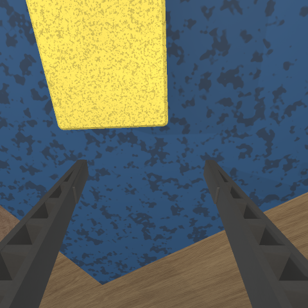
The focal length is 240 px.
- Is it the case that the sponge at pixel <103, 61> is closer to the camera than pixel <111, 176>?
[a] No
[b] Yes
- [b] Yes
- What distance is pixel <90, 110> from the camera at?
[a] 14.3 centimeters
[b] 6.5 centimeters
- [a] 14.3 centimeters
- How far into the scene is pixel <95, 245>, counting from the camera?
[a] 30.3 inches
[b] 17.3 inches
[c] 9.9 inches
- [c] 9.9 inches
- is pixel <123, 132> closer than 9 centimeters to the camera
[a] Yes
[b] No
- [b] No
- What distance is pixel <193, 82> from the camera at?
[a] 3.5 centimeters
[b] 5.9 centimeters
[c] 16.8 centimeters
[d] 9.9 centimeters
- [c] 16.8 centimeters
